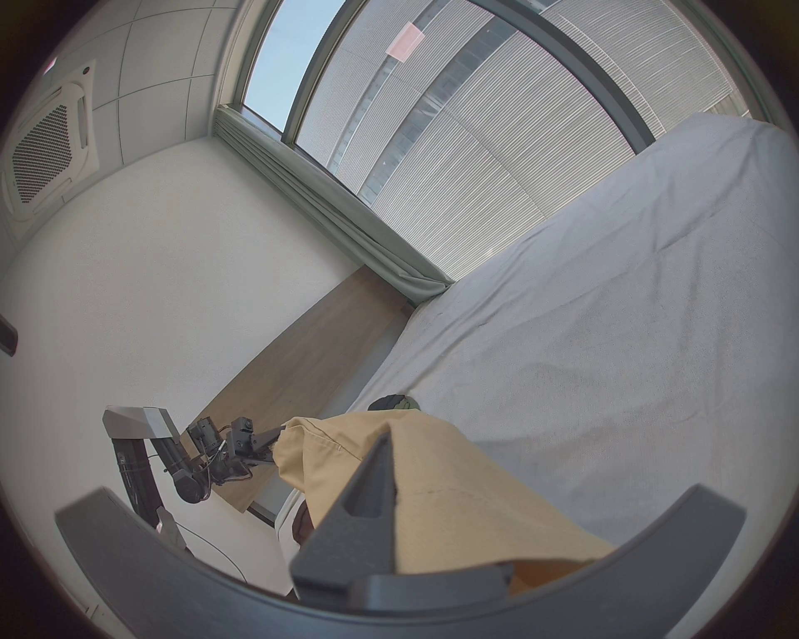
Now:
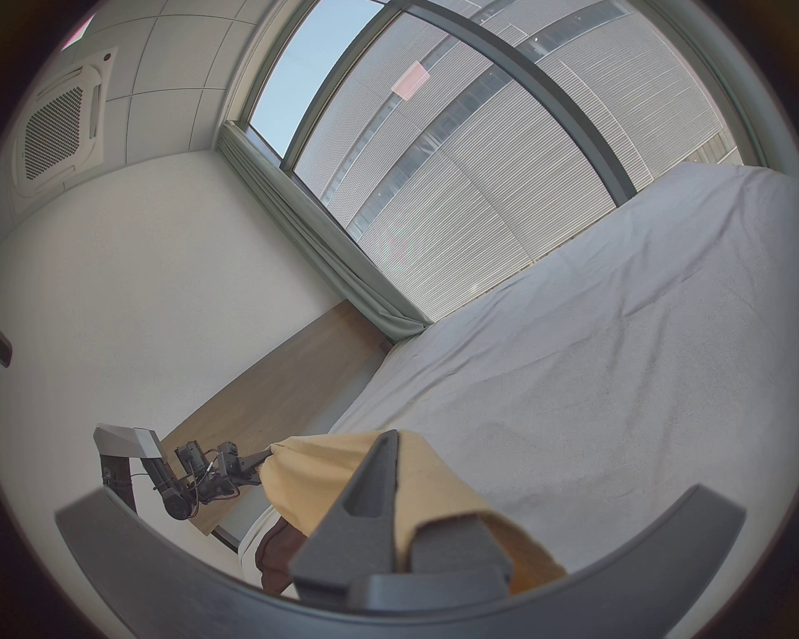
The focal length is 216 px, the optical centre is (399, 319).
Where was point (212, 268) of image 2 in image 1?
[226, 248]
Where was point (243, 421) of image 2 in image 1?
[272, 393]
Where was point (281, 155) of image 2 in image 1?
[281, 129]
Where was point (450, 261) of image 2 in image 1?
[468, 217]
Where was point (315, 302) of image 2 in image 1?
[333, 270]
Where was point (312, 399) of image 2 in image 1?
[339, 366]
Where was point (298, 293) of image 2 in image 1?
[315, 264]
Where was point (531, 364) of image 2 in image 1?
[569, 303]
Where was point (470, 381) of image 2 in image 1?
[505, 327]
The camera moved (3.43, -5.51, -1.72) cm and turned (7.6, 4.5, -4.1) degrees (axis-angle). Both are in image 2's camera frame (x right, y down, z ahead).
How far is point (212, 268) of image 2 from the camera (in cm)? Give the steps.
Match in image 1: (226, 248)
Lens distortion: too large to triangulate
Depth ≈ 100.1 cm
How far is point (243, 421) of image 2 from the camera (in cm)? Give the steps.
Match in image 1: (272, 393)
Lens distortion: too large to triangulate
Depth ≈ 76.3 cm
